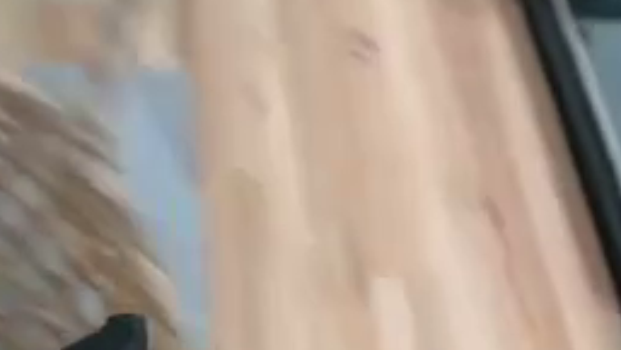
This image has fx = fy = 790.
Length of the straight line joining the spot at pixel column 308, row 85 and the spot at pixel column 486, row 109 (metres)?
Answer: ~0.120 m
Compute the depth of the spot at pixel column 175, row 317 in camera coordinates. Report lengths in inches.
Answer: ~8.2 in
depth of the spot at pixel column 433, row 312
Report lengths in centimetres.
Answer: ~43.0 cm
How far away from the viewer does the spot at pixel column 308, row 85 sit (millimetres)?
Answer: ~490 mm
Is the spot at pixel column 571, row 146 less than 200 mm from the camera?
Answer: nope
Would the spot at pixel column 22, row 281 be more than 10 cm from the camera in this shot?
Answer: yep
